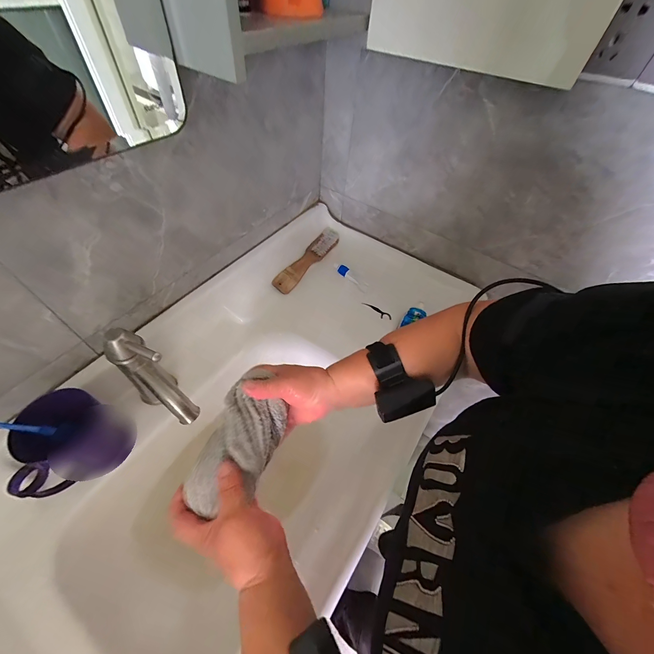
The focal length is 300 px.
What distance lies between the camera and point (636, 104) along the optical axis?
1.245 ft

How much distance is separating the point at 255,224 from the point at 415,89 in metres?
0.344

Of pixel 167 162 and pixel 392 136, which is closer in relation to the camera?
pixel 167 162

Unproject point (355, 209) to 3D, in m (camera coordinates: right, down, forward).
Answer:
(0.066, -0.273, 0.690)

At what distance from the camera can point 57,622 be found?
1.168ft

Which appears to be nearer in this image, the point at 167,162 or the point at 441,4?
the point at 441,4

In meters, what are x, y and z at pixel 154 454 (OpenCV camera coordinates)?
(-0.325, 0.241, 0.559)

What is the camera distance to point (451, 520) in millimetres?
226

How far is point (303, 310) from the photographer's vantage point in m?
0.667

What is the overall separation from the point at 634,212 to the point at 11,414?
914mm

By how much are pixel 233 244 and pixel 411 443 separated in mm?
488

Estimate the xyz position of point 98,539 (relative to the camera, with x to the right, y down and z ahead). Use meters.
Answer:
(-0.337, 0.313, 0.436)

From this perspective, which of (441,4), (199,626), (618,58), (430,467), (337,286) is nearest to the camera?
(430,467)

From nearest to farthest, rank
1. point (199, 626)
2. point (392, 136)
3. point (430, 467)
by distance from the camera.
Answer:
point (430, 467) → point (199, 626) → point (392, 136)

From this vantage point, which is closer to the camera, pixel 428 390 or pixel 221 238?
pixel 428 390

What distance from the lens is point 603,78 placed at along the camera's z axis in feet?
1.236

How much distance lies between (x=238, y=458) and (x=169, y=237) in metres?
0.342

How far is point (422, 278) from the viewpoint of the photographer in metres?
0.657

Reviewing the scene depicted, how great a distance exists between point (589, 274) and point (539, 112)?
28.5cm

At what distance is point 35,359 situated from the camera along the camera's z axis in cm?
37.9

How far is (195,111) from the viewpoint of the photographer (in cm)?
38.3

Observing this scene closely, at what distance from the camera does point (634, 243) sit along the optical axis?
469mm

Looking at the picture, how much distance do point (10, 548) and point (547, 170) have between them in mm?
926
